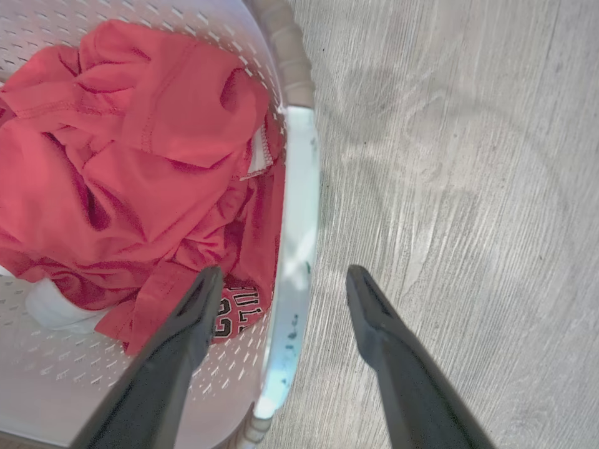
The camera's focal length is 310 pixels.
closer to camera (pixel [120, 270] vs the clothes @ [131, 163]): The clothes @ [131, 163]
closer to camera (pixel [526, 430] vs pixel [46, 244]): Pixel [46, 244]
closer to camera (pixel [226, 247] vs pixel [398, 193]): Pixel [226, 247]
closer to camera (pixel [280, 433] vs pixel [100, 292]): Pixel [100, 292]
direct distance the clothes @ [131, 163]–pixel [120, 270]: 0.081 meters
